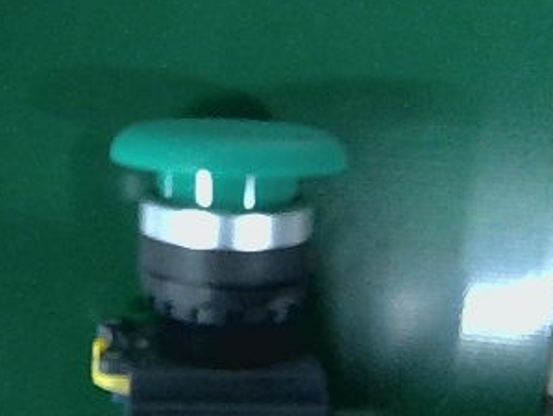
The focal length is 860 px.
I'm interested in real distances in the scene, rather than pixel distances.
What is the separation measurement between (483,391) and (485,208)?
36mm

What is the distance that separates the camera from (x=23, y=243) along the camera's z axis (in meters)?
0.154

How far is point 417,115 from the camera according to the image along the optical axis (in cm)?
16.3

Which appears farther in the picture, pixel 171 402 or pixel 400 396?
pixel 400 396

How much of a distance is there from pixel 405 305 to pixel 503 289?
0.019 m

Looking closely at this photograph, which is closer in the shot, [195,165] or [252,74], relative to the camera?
[195,165]

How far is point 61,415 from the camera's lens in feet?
0.532

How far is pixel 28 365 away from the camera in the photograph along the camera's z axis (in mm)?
159

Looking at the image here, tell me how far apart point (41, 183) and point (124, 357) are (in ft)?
0.116

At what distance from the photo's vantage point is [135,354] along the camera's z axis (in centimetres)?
14.5

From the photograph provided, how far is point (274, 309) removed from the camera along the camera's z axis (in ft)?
0.470

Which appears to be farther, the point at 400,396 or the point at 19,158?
the point at 400,396

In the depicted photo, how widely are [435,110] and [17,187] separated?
0.079m

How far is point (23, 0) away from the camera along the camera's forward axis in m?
0.146

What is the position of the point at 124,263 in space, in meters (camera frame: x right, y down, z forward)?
(-0.028, 0.010, 0.158)

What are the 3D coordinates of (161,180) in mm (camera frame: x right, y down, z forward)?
(-19, -5, 141)

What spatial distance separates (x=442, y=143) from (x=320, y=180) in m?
0.024

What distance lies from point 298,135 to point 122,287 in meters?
0.045

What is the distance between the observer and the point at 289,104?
0.159m

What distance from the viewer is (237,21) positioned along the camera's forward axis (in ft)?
0.506

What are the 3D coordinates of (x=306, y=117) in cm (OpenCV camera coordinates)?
(0.5, -1.7, 16.0)
